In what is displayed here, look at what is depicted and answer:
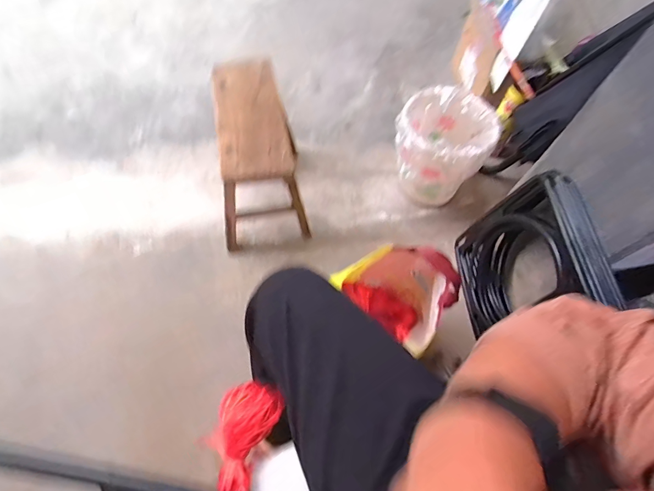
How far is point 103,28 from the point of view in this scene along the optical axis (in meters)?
1.32

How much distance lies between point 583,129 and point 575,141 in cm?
3.1

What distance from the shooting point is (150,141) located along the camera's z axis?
112.9 centimetres

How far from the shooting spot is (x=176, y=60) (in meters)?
1.28

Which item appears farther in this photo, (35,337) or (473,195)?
(473,195)

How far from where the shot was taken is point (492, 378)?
8.36 inches

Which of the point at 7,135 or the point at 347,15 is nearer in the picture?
the point at 7,135

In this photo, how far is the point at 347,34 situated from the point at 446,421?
1336 millimetres

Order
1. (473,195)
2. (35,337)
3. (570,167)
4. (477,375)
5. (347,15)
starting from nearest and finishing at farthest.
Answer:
1. (477,375)
2. (570,167)
3. (35,337)
4. (473,195)
5. (347,15)

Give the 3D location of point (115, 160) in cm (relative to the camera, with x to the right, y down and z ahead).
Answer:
(-60.9, -24.5, 109.5)

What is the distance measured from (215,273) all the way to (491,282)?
647 millimetres

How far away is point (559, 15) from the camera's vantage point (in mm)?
956

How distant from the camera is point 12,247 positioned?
95.5cm

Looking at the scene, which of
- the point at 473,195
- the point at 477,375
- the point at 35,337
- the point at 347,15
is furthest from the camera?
the point at 347,15

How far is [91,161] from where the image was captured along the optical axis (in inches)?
42.86

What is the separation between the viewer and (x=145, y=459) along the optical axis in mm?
787

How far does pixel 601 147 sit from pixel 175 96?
114.0 cm

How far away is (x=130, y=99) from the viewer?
1.20 m

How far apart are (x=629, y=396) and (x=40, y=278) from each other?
3.657 feet

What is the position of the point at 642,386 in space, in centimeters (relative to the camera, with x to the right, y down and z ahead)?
(18.6, 8.3, 22.1)

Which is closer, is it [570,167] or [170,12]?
[570,167]

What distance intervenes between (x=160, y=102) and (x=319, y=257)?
0.73m

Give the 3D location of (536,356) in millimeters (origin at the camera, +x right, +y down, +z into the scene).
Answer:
(130, 69, 233)
